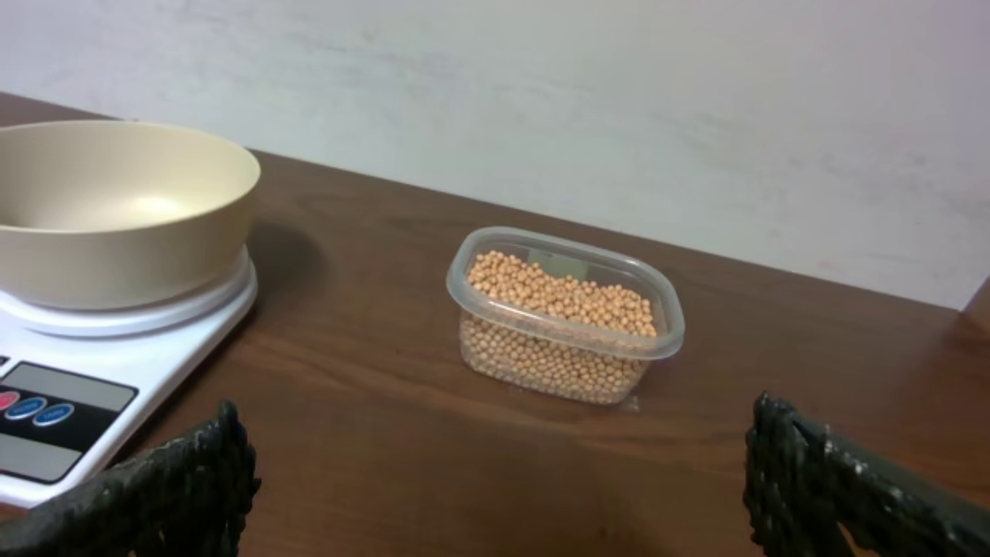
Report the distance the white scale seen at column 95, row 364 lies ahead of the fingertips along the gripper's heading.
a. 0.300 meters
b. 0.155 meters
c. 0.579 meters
b
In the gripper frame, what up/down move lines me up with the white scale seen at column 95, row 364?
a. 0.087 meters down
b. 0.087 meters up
a
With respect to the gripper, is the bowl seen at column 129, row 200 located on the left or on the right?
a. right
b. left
b
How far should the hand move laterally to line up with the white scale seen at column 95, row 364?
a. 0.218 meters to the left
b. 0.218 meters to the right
a
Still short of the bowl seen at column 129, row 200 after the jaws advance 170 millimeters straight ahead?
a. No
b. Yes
b
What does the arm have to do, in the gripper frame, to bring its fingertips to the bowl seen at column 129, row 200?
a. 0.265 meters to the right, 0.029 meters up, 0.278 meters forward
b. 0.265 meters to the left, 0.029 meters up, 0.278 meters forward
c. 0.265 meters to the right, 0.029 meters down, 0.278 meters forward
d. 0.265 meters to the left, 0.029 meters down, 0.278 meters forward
d
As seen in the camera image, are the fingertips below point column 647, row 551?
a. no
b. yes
a
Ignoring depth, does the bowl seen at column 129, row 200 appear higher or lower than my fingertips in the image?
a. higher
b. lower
a
